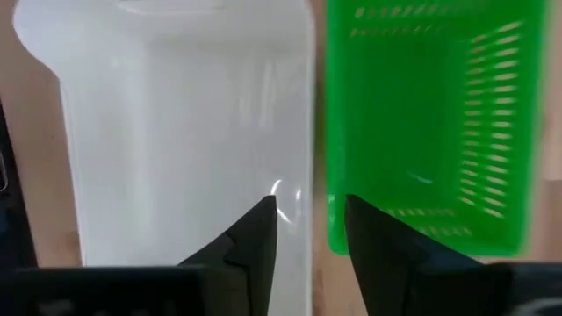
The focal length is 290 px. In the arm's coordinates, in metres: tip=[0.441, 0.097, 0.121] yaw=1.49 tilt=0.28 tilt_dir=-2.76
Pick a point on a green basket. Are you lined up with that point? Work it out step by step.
Green basket: at (432, 61)
Spot straight below the gripper: (318, 166)
Error right in the image ≈ 0.083 m
Error up in the image ≈ 0.080 m
Image right, in the arm's axes = (cos(yaw), sin(yaw)) = (cos(1.49), sin(1.49)) = (0.081, 0.997)
Image up, in the arm's axes = (-sin(yaw), cos(yaw)) = (-0.997, 0.081)
Move = error right * image right + error up * image up = 0.083 * (0.081, 0.997) + 0.080 * (-0.997, 0.081) = (-0.073, 0.089) m
New position = tip + move = (0.441, 0.097) + (-0.073, 0.089) = (0.368, 0.186) m
Distance to move = sqrt((-0.073)^2 + 0.089^2) = 0.115 m
Lined up (within 0.02 m)? 0.115 >= 0.02, so no
